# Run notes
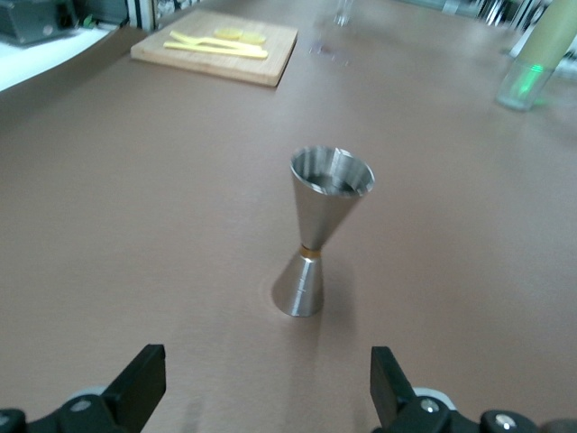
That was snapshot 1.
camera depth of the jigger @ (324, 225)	199 millimetres.
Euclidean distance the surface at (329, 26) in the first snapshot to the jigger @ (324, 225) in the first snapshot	959 millimetres.
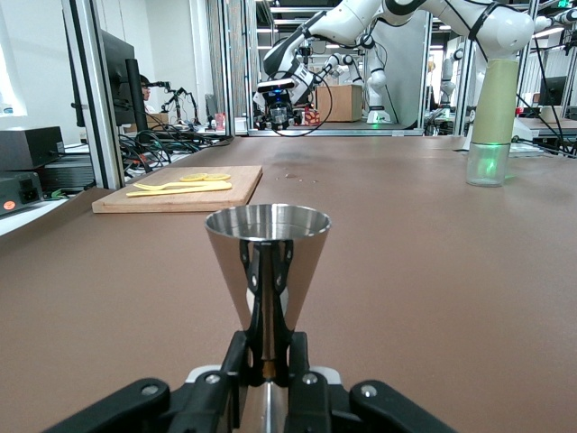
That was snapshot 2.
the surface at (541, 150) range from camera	1071 millimetres.
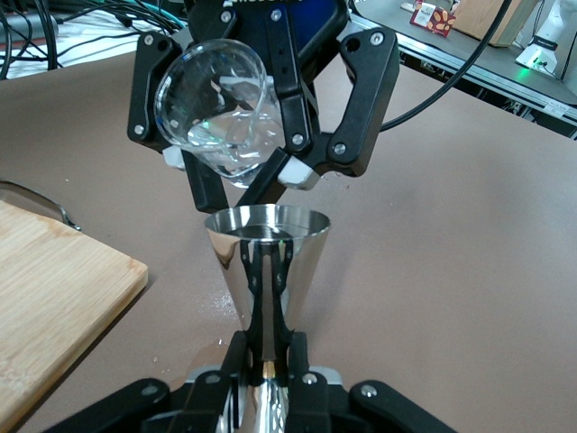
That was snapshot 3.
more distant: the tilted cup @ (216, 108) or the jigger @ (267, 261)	The tilted cup.
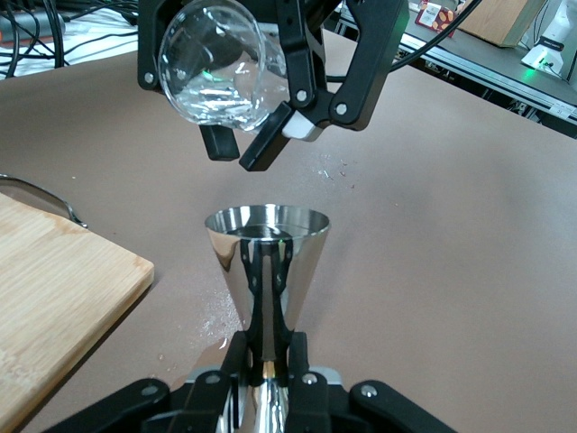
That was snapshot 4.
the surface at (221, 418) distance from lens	99 millimetres.
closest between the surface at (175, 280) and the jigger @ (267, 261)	The jigger @ (267, 261).
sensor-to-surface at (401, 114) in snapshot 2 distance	2881 millimetres.
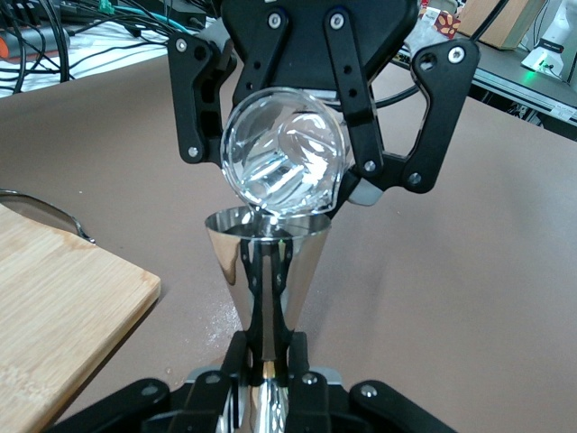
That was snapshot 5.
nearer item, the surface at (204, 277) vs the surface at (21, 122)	The surface at (204, 277).
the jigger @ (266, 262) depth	124 millimetres.
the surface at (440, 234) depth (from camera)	429 millimetres.
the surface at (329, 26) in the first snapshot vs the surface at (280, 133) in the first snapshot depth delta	522 millimetres.
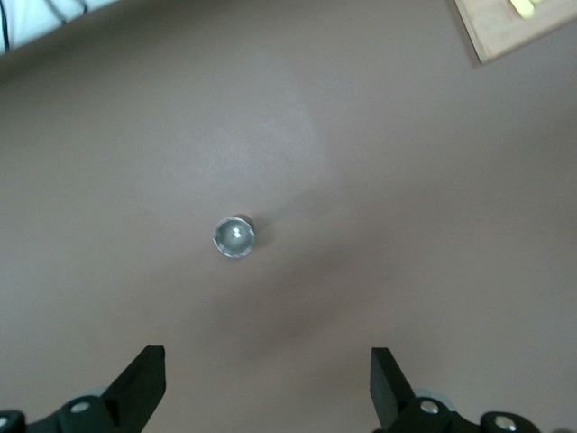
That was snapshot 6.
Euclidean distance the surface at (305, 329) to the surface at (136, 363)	457 millimetres.
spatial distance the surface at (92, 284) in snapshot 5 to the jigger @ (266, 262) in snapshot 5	165 millimetres.
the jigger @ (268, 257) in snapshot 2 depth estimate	115 millimetres.
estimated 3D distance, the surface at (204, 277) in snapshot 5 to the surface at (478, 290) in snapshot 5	284 millimetres.
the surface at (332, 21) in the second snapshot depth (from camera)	1031 millimetres.
